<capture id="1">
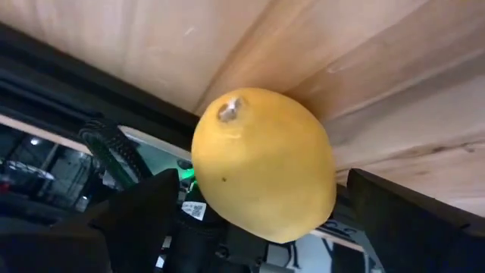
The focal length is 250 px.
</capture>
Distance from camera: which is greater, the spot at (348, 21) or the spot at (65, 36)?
The spot at (65, 36).
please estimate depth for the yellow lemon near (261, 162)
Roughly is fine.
About 86 millimetres.
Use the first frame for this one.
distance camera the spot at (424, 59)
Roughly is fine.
About 76 millimetres.
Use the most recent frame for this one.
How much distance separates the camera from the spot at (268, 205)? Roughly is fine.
About 90 millimetres.
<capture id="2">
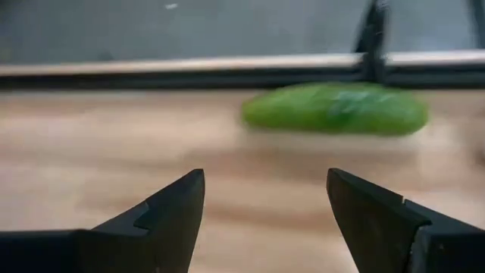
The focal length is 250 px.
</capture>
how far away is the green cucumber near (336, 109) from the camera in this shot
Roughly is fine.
About 206 millimetres.
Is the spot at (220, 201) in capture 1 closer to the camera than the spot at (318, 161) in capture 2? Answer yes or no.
Yes.
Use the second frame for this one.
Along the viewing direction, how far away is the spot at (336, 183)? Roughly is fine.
About 97 millimetres.
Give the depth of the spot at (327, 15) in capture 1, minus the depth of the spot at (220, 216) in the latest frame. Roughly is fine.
-167 millimetres.
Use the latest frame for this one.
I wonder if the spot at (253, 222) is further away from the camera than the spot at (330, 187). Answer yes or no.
Yes.
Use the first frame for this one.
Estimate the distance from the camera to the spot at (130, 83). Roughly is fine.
About 125 millimetres.
